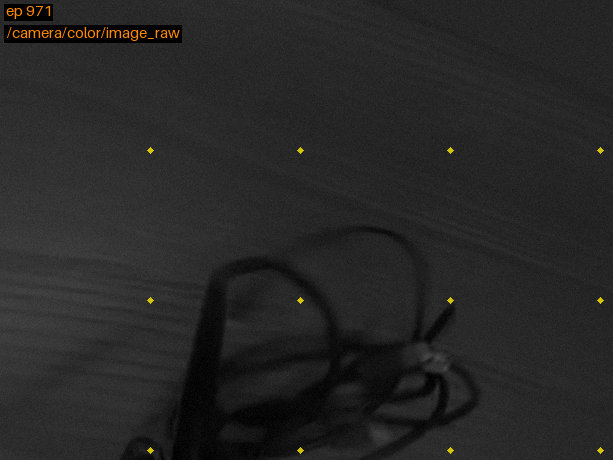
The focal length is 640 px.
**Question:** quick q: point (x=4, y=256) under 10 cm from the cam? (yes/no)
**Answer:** No.

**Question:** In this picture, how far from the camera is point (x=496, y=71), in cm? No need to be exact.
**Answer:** Roughly 55 cm from the viewpoint.

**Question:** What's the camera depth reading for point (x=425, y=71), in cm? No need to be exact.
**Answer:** 52 cm, roughly.

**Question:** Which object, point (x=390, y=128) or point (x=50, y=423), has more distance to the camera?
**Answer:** The farther one is point (x=390, y=128).

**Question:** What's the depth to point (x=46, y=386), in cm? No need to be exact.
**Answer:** 34 cm from the camera.

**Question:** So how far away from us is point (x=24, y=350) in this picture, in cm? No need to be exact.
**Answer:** 34 cm from the camera.

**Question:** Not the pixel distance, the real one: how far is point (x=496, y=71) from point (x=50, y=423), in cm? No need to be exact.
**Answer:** About 43 cm apart.

